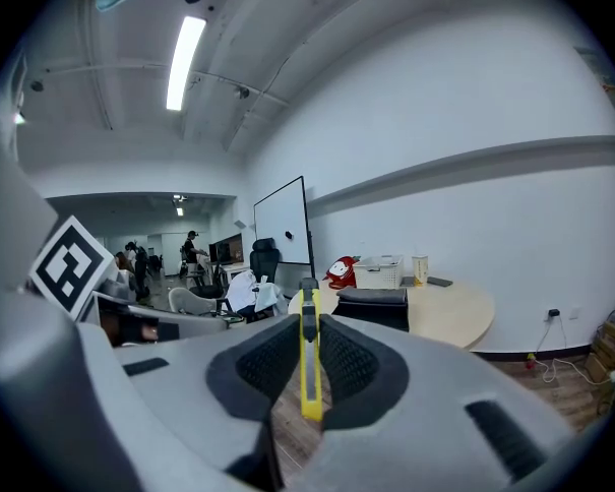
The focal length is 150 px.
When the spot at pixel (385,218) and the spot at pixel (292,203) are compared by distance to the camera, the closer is the spot at pixel (385,218).
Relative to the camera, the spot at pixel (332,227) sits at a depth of 5 feet.
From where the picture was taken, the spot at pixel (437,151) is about 2 feet away.
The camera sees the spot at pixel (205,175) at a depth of 8 feet.
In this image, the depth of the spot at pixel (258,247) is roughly 6 feet.
